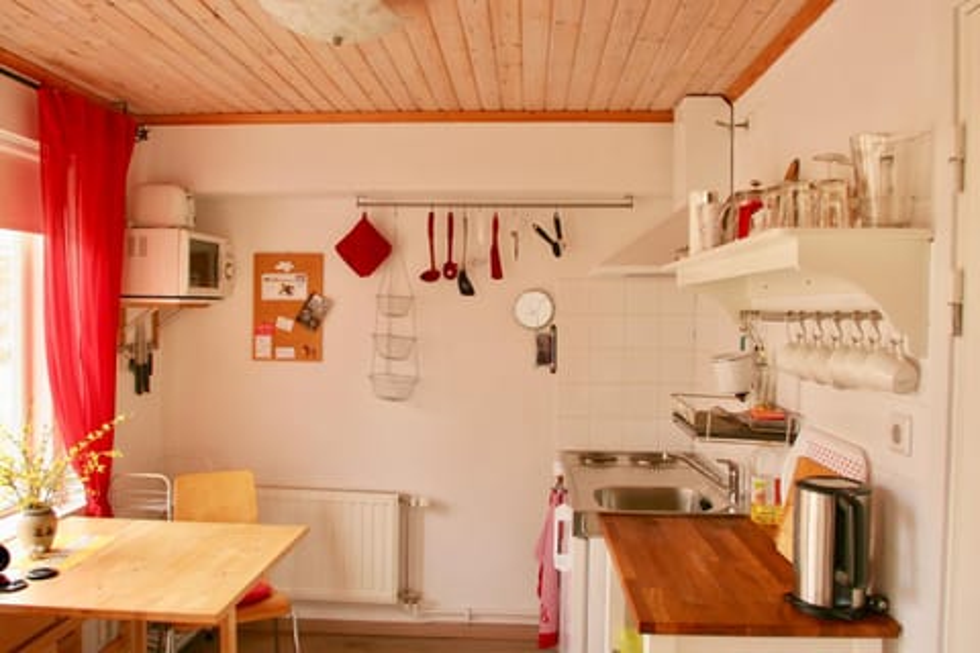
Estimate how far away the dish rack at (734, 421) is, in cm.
211.9
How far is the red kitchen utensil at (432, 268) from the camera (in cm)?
328.7
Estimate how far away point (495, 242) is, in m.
3.242
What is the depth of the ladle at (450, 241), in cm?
327.9
